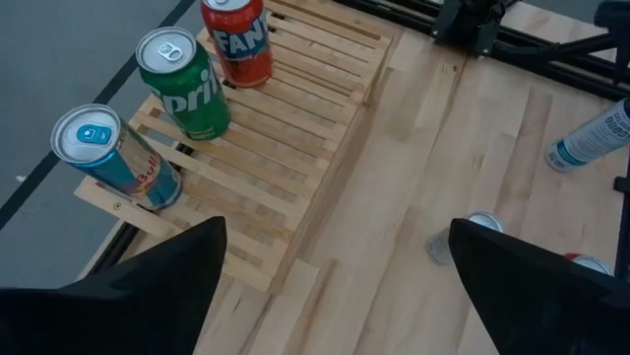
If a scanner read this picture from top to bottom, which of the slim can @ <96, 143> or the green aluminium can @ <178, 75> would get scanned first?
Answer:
the green aluminium can
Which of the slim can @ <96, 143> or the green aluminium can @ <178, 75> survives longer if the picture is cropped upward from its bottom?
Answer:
the green aluminium can
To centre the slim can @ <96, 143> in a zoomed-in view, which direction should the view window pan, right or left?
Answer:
left
